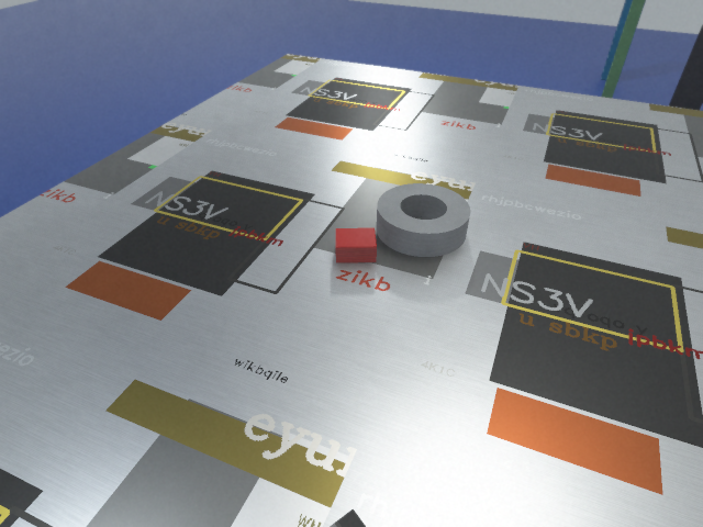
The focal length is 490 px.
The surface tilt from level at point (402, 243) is 90°.
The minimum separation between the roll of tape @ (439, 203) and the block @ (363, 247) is 0.6cm.
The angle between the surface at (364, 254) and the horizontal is 90°.
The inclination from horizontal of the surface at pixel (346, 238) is 0°.
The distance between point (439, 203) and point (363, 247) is 7.3cm.
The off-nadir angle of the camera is 51°.
